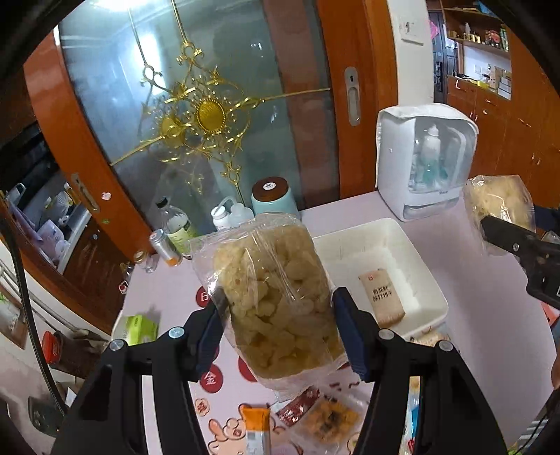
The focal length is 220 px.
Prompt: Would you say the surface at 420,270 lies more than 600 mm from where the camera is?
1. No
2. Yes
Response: 1

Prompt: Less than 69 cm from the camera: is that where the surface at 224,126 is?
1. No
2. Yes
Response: 2

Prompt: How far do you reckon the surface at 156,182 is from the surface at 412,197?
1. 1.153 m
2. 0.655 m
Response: 2

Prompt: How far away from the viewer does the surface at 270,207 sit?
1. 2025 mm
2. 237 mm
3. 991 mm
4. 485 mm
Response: 4

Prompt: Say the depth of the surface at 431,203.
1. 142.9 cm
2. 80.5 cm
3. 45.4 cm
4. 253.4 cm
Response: 3

